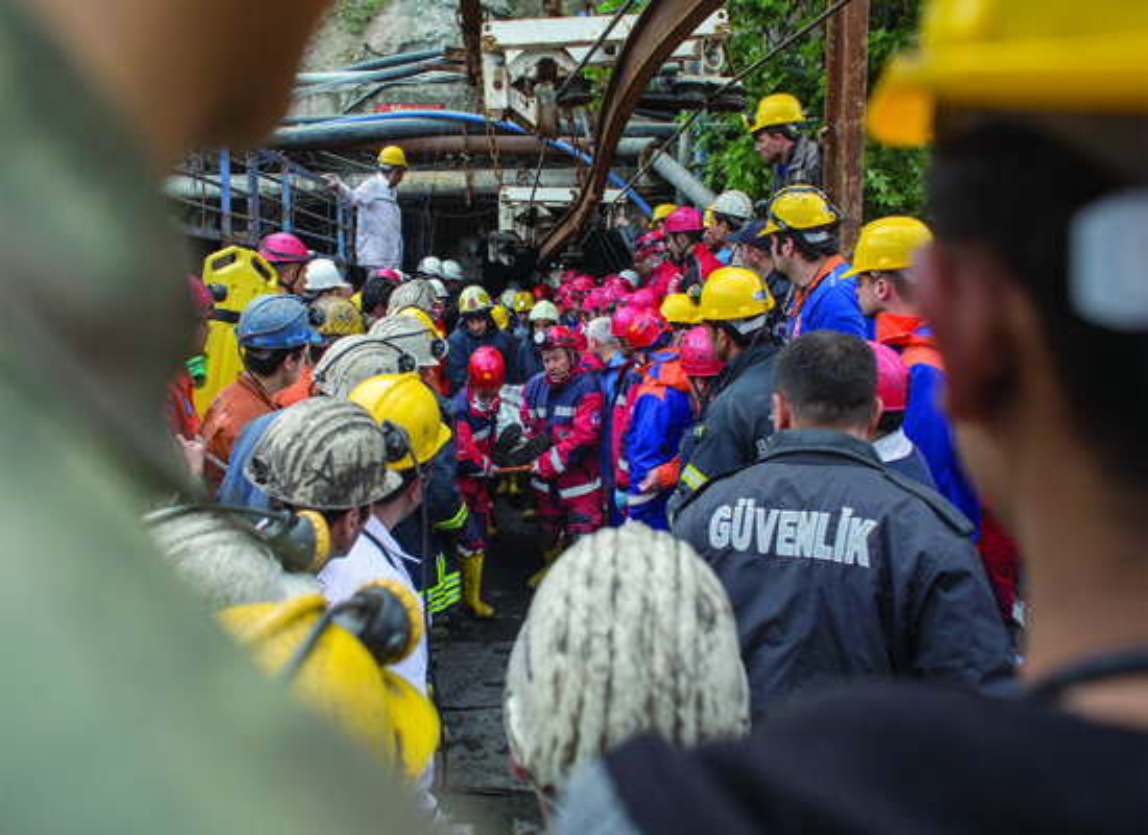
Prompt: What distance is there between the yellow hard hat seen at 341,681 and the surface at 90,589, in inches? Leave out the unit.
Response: 12.9

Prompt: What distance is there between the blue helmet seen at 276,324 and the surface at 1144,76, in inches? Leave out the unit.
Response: 101.0

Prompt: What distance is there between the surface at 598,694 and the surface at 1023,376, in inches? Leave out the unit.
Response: 24.4

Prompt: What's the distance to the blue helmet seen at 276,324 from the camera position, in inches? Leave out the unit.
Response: 116.3

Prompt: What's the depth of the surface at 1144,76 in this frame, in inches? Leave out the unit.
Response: 33.3

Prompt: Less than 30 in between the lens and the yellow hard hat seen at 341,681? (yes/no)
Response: No.

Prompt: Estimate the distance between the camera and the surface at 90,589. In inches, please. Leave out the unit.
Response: 32.0

